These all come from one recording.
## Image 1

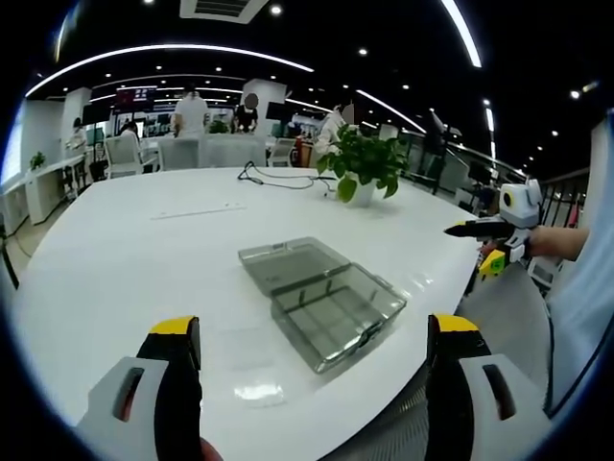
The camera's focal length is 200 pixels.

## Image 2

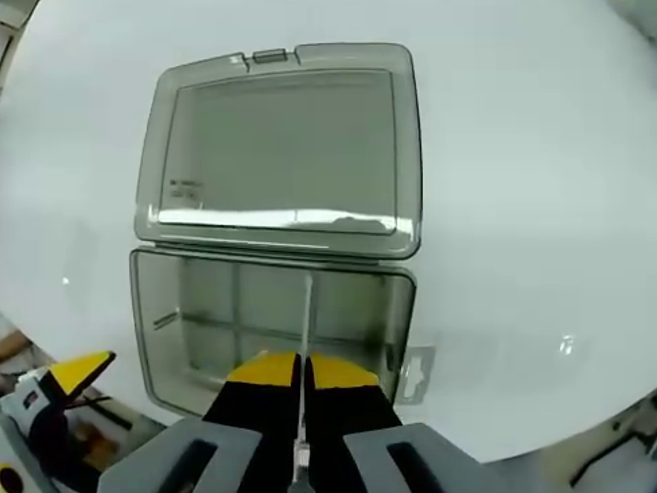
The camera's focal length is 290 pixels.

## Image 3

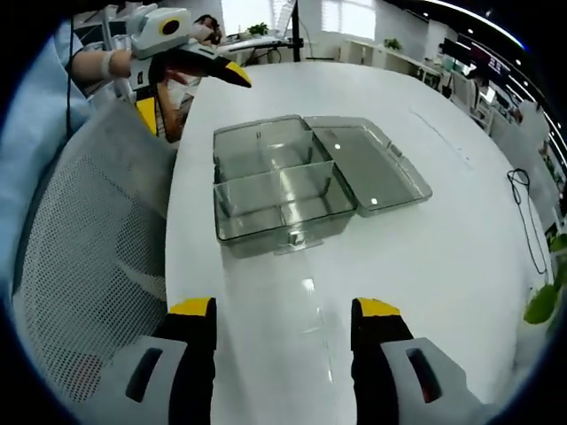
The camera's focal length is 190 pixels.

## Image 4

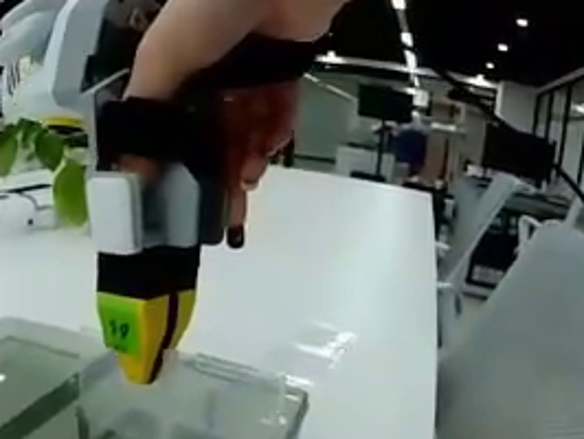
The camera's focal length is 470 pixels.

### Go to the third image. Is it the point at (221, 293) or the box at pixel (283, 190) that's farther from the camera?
The box at pixel (283, 190).

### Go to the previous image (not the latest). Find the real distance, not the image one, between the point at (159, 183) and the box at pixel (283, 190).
19.7 centimetres.

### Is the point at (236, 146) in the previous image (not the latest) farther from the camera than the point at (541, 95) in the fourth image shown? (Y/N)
N.

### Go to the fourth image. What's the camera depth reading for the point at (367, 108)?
511.1 centimetres.

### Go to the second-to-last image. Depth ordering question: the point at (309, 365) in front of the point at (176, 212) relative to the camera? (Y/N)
Y.

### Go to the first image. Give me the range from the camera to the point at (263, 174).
99.5 centimetres.

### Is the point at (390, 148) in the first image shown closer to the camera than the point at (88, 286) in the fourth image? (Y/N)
N.

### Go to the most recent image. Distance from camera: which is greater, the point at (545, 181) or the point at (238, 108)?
The point at (545, 181).

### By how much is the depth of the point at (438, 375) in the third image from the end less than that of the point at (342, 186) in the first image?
53.3 centimetres.

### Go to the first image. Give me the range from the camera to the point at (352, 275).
33.0 centimetres.

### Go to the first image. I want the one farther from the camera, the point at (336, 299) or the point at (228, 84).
The point at (228, 84).

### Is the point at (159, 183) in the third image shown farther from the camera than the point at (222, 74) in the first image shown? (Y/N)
N.

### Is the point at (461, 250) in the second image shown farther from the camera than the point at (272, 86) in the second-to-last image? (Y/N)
N.

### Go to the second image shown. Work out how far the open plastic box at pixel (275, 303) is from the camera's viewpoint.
17.9 centimetres.

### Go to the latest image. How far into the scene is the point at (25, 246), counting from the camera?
55.4 centimetres.

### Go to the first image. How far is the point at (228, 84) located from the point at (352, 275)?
622.3 centimetres.

